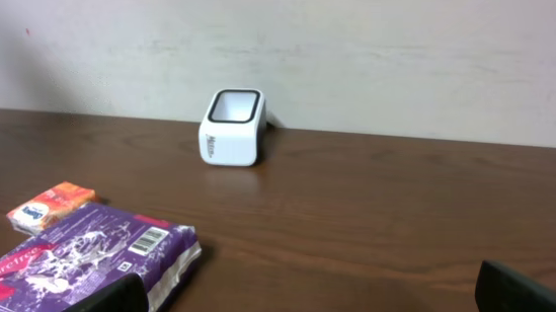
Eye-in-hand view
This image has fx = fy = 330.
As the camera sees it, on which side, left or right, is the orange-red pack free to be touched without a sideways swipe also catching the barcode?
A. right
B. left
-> B
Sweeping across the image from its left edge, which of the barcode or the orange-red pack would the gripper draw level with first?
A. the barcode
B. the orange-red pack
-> B
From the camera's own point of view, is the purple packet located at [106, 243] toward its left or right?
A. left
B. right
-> A
